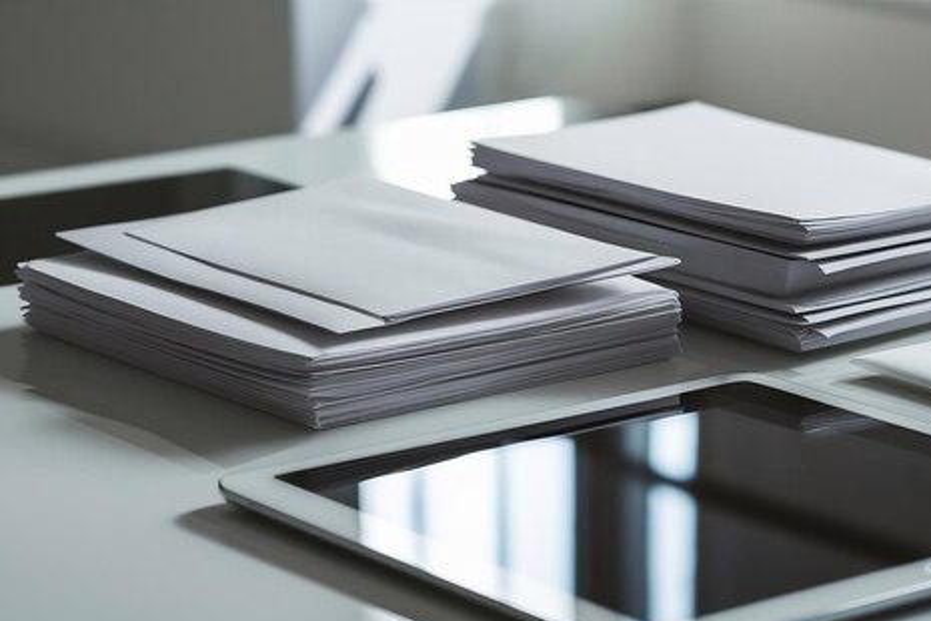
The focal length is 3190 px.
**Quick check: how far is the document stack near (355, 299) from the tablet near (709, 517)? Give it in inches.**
about 7.7 inches

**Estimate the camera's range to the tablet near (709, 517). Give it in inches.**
about 38.5 inches

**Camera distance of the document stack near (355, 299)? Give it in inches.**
about 43.8 inches

